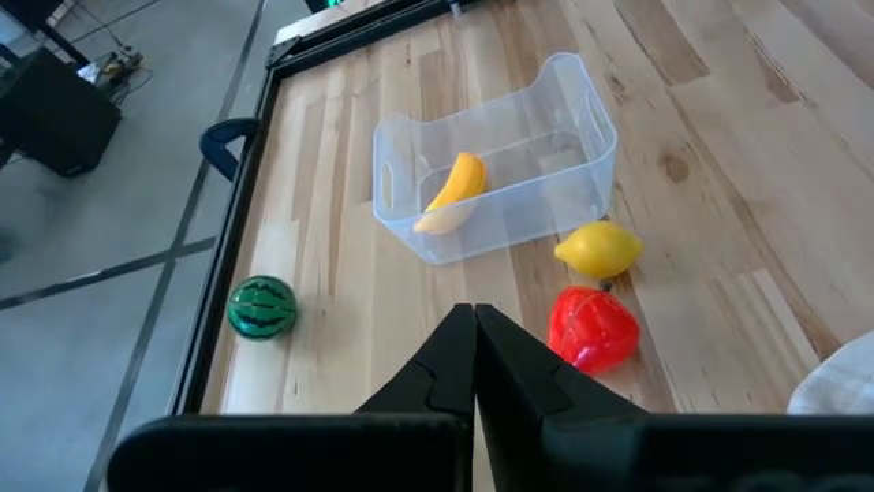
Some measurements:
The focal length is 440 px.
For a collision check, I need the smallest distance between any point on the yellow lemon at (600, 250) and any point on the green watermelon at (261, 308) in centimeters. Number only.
24.7
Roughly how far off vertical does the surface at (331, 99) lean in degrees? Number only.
90
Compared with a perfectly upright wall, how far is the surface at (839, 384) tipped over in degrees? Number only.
90
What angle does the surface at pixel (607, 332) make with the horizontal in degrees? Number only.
15
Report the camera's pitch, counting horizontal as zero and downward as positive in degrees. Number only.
50
